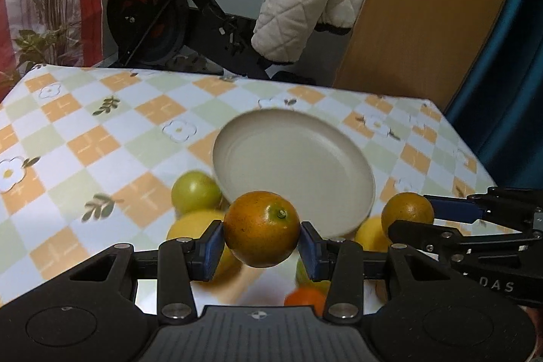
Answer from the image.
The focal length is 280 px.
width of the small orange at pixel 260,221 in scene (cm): 3.9
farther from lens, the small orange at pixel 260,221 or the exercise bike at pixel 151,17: exercise bike
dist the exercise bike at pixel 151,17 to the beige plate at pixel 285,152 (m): 1.043
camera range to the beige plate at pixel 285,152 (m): 0.361
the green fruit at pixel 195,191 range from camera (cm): 25.1
